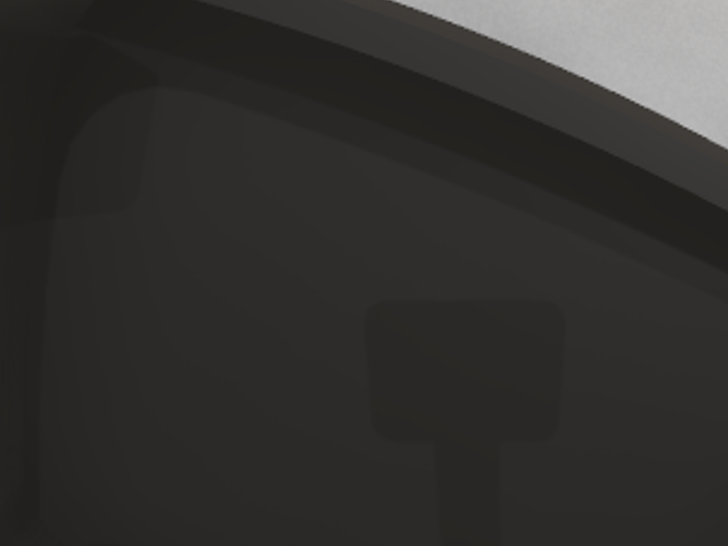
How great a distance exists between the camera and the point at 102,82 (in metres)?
0.138

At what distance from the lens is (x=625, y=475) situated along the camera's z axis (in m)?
0.152

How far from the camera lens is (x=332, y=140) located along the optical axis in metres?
0.135

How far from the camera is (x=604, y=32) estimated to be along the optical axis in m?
0.121

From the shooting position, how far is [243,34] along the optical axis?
130 mm

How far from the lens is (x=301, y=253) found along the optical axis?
145 millimetres

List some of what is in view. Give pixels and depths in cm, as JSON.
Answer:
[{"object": "tray", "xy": [402, 386], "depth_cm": 15.2}]
